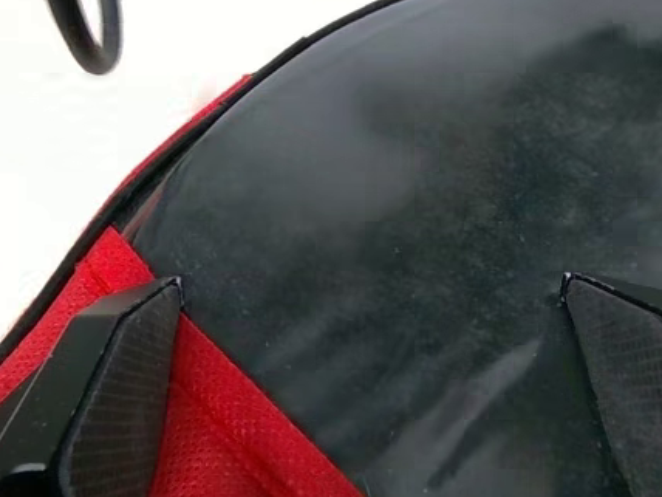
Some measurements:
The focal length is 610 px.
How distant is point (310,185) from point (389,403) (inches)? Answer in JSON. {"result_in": 1.7}
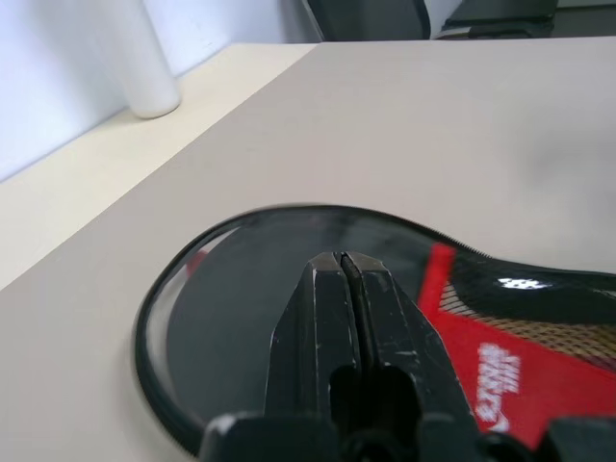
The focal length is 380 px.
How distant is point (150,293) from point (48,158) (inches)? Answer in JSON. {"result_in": 15.9}
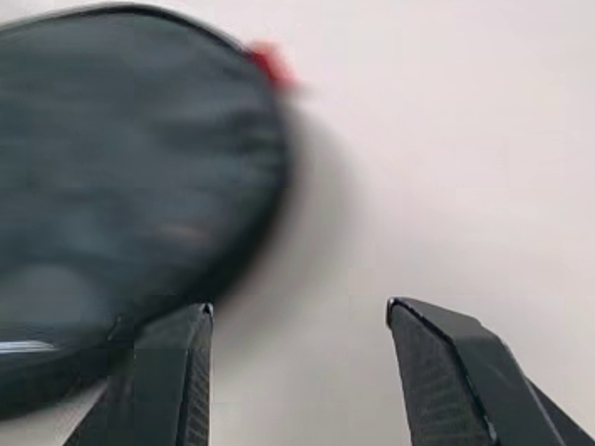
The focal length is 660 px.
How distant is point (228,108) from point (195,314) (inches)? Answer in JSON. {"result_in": 5.5}
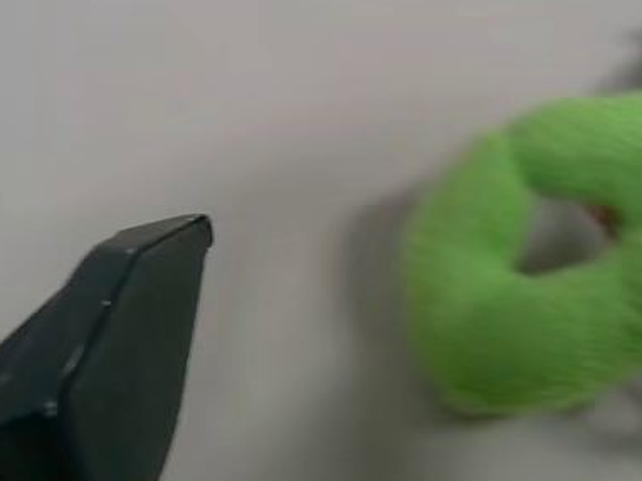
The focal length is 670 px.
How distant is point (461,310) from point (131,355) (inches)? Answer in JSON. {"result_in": 2.5}
